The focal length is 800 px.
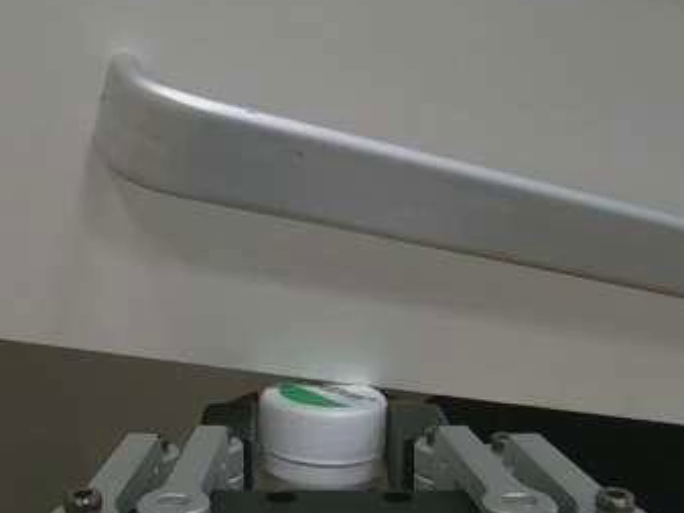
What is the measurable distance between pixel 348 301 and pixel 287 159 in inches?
1.97

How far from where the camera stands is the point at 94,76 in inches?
6.16

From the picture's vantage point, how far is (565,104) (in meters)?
0.193

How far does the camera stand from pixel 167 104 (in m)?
0.142

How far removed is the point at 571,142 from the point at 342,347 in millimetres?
75

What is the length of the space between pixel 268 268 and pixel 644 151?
10.0 cm

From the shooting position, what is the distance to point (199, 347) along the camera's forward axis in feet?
0.599

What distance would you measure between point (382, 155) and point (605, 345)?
0.099 meters

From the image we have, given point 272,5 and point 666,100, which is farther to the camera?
point 666,100

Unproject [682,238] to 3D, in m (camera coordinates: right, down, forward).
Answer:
(0.079, -0.004, 0.191)

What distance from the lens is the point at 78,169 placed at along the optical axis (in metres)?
0.161

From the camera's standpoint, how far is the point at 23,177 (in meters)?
0.158

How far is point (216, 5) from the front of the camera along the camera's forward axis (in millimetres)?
158

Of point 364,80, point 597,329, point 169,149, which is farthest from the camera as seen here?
point 597,329

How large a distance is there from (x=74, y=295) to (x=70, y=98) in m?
0.043

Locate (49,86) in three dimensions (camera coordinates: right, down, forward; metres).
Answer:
(-0.058, -0.034, 0.154)

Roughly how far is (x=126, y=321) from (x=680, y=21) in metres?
0.148

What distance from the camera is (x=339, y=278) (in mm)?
188

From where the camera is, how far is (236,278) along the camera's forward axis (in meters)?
0.178

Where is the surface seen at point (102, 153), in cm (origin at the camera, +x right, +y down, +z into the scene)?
(-4.8, -2.1, 15.7)

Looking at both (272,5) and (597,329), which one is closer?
(272,5)

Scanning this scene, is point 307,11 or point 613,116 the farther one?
point 613,116

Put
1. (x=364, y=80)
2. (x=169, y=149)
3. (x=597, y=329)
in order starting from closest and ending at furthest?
(x=169, y=149), (x=364, y=80), (x=597, y=329)
